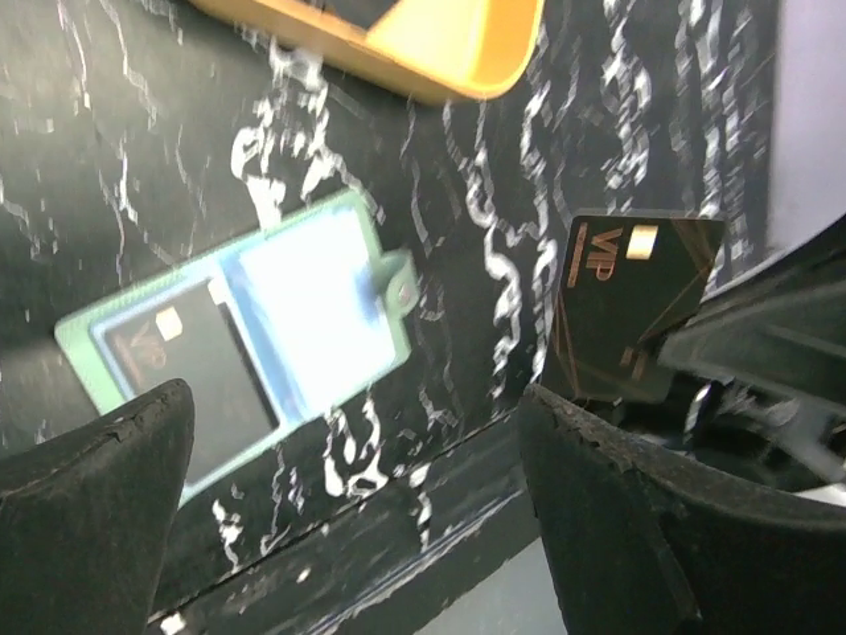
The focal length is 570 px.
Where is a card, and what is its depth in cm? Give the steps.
Position in the image: (639, 258)
Endpoints: (558, 293), (687, 317)
Size in pixels = √((687 - 558)² + (317 - 293)²) = 131 px
Physical size ≈ 5.0 cm
Depth = focal length · physical size / size in pixels = 570 · 5.0 / 131 = 21.8 cm
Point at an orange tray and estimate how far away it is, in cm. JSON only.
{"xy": [444, 49], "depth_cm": 30.6}
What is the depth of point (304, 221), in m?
0.285
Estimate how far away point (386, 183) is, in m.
0.310
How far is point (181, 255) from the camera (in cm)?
25.7
